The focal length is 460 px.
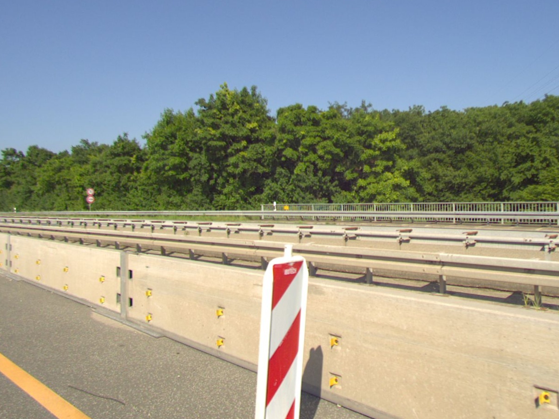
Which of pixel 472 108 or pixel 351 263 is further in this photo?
pixel 472 108

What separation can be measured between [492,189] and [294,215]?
21286 millimetres

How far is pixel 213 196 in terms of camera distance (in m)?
39.6

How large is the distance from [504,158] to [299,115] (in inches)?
644

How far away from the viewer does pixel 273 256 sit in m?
8.61

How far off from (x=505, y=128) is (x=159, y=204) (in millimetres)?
32849

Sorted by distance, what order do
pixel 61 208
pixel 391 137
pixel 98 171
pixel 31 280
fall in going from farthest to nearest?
1. pixel 61 208
2. pixel 98 171
3. pixel 391 137
4. pixel 31 280

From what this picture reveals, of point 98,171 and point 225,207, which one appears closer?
point 225,207

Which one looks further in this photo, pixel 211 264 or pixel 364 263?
pixel 211 264

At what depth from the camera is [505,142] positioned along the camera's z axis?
36789 mm

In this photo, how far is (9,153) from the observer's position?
271 feet

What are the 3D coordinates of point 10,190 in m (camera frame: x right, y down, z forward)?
(-42.39, -2.99, 78.42)

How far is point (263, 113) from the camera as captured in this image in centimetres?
3889

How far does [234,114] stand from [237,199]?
655 centimetres

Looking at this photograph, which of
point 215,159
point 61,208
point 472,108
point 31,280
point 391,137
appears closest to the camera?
point 31,280

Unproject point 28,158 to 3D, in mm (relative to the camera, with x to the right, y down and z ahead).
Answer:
(-37388, -7563, 73666)

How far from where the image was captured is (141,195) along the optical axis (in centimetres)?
4777

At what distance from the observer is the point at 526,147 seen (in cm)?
3394

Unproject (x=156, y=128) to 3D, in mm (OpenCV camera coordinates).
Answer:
(-11353, -7296, 44260)

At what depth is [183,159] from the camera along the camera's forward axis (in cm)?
4581

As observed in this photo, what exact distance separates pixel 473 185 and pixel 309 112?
14.8 meters

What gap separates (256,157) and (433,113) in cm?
2728

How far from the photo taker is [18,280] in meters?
9.78
